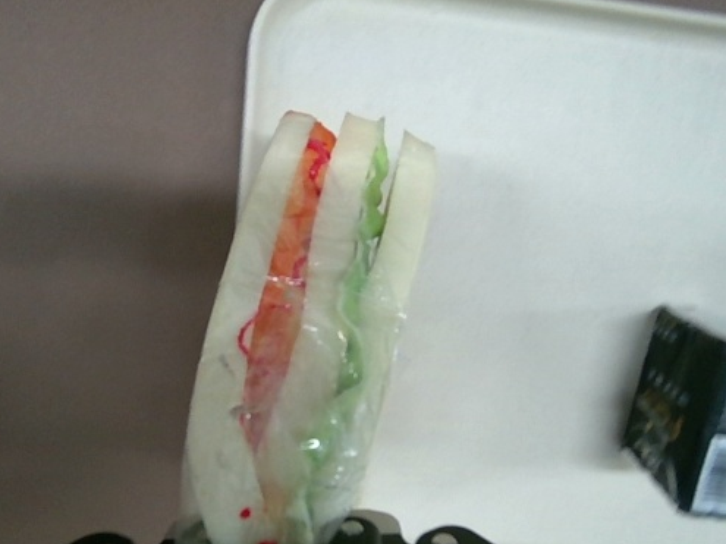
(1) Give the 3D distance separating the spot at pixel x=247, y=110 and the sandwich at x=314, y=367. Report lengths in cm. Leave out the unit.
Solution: 13.6
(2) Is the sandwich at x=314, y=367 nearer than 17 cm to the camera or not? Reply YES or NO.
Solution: YES.
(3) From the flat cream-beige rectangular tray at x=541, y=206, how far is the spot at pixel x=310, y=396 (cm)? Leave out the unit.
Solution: 16.2
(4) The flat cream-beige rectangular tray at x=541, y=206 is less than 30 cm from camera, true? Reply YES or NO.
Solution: YES.
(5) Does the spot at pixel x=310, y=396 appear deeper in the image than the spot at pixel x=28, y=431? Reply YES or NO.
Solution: NO.
